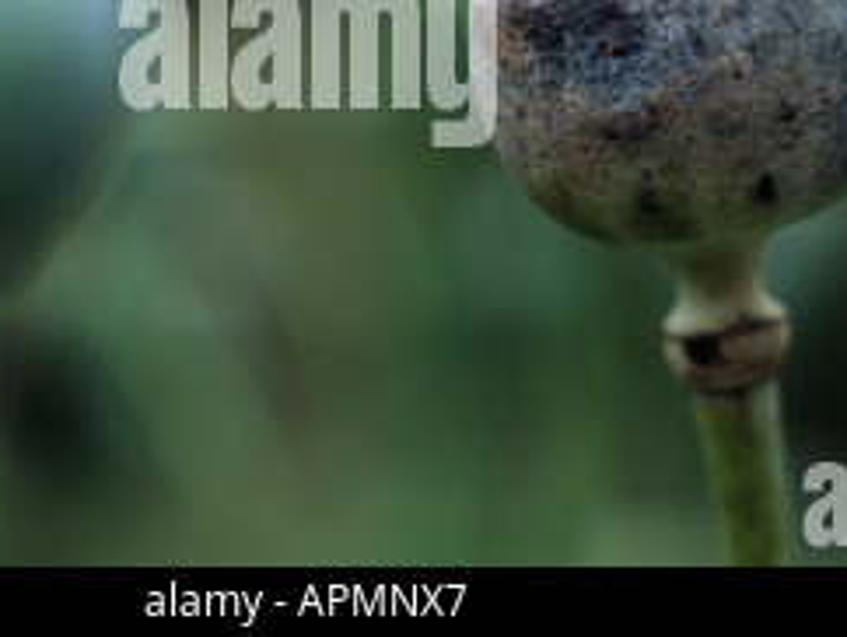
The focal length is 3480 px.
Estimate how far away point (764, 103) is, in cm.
33.1
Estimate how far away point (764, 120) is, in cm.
33.1
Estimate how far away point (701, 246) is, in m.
0.342
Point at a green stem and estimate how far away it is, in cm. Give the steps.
Location: (747, 474)
Endpoints: (733, 393), (761, 565)
Size in the image = sqrt((761 - 733)**2 + (565 - 393)**2) = 174 px
Actual size ~ 1.7 cm
Distance = focal length * actual size / size in the image = 3480 * 1.7 / 174 = 34.0 cm
